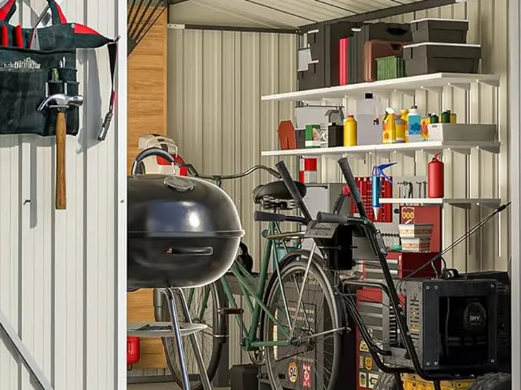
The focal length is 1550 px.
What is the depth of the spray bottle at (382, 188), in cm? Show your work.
Opposite edges: (382, 163), (382, 221)
Actual size ≈ 34.6 cm
Size in pixels = 221 - 163 = 58 px
Depth = focal length · actual size / size in pixels = 1550 · 34.6 / 58 = 924.7 cm
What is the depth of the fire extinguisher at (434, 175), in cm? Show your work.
Opposite edges: (435, 153), (435, 198)
Actual size ≈ 25.2 cm
Size in pixels = 198 - 153 = 45 px
Depth = focal length · actual size / size in pixels = 1550 · 25.2 / 45 = 868.0 cm
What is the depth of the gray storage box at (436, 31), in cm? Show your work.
Opposite edges: (410, 30), (468, 30)
Actual size ≈ 32.4 cm
Size in pixels = 468 - 410 = 58 px
Depth = focal length · actual size / size in pixels = 1550 · 32.4 / 58 = 865.9 cm
